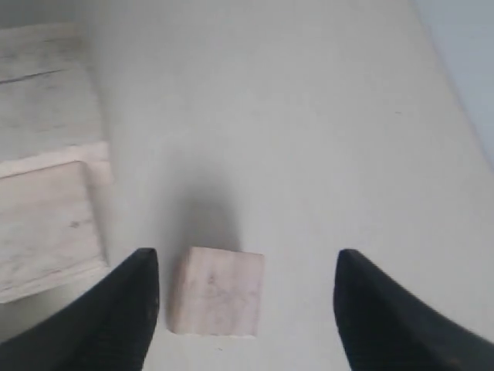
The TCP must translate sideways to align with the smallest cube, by 1.7 centimetres to the left.
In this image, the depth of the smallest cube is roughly 23.1 centimetres.
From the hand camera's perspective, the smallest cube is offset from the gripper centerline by 7.0 centimetres down.
